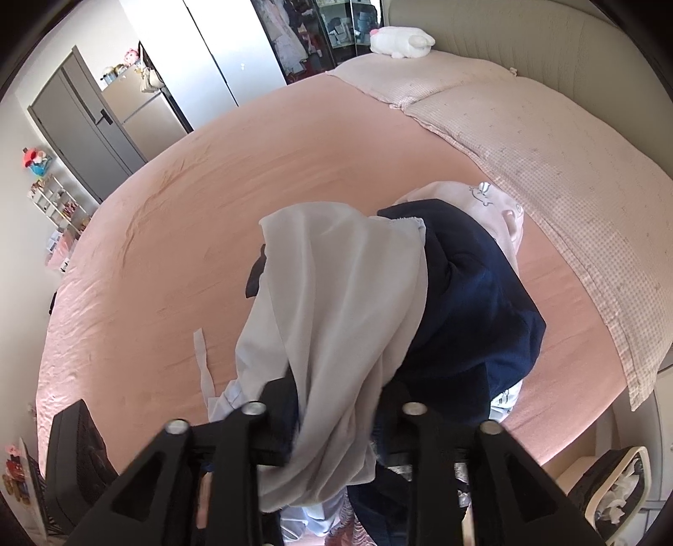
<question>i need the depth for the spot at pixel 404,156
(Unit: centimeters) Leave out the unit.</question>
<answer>39.6</answer>
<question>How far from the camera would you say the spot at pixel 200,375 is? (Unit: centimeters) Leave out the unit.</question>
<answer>28.3</answer>
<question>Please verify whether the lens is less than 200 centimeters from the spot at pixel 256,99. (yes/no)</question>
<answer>Yes</answer>
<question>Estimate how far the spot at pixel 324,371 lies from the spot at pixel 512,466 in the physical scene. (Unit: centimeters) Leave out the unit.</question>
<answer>7.4</answer>
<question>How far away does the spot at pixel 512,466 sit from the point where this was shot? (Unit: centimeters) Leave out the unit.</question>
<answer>4.8</answer>
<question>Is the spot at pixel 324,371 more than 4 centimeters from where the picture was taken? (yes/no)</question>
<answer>Yes</answer>
